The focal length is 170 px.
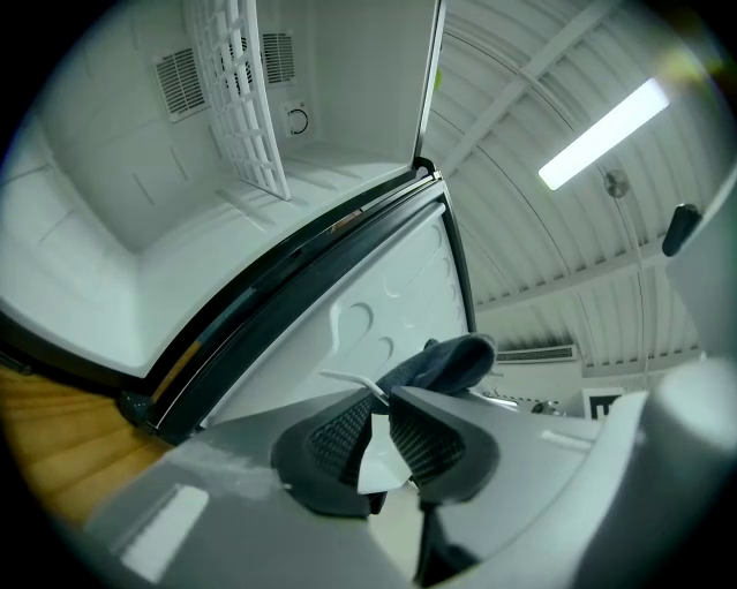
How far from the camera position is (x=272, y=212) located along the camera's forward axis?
0.157 meters

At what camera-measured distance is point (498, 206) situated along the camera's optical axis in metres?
1.438

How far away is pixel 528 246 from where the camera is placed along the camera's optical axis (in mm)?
1441

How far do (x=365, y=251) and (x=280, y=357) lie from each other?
0.386 feet

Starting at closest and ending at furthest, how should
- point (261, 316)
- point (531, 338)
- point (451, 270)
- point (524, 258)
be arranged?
point (261, 316) < point (451, 270) < point (524, 258) < point (531, 338)

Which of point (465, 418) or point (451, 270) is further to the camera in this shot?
point (451, 270)

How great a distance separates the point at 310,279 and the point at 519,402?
5255 mm

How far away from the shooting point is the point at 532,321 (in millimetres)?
1869

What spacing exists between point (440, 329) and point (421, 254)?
15.3cm

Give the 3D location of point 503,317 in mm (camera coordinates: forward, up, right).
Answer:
(2215, -338, 2033)

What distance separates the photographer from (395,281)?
21.4cm

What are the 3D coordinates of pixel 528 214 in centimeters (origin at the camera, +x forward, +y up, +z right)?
(126.2, 80.8, 157.2)

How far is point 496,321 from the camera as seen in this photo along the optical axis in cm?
234.7

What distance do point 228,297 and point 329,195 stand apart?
5.61 inches

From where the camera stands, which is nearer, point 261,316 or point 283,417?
point 283,417

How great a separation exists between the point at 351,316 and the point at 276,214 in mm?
128

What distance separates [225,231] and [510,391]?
4.831m

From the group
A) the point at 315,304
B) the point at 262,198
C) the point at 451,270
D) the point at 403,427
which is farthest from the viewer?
the point at 451,270

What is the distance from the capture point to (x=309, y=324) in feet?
0.435

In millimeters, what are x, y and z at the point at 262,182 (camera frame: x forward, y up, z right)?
(172, 134, -127)

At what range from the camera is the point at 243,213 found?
15.7 cm

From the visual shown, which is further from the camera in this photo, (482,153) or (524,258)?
(524,258)

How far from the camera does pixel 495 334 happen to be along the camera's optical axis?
8.339 ft
